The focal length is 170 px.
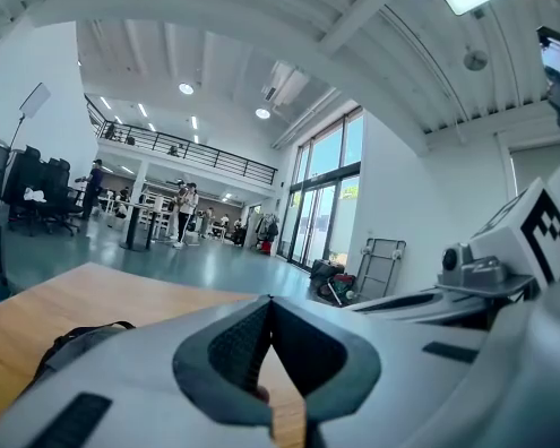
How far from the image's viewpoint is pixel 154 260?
2.222 m

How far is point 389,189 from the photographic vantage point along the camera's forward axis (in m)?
2.557

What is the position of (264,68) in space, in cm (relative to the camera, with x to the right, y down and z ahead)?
(-33.8, -385.0, 325.0)

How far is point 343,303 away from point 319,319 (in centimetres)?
282.9

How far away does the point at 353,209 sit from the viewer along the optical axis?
3585mm

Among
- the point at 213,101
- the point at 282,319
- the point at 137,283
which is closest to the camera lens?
the point at 282,319

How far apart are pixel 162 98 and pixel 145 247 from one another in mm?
4545

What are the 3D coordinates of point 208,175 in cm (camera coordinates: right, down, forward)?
(-236.5, -158.9, 523.0)

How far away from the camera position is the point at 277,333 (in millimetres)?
97

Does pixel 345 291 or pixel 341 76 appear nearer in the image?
pixel 341 76

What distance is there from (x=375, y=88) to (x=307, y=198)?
3.854 meters

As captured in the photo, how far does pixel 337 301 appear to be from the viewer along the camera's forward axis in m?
2.420

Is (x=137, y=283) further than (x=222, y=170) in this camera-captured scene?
No

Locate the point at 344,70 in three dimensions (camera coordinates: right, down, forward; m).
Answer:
(0.635, -1.425, 1.205)

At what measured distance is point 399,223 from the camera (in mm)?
2303

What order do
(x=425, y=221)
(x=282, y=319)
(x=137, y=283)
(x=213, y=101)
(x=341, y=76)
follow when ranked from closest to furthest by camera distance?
(x=282, y=319) → (x=137, y=283) → (x=341, y=76) → (x=425, y=221) → (x=213, y=101)

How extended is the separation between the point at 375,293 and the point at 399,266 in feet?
1.739

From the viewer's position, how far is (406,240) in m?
2.150

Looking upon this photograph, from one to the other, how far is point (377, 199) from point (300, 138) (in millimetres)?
3652

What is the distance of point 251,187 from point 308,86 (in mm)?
3576

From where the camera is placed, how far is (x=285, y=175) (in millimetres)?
5771

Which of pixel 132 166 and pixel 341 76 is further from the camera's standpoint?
pixel 132 166

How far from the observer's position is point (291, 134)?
5341mm
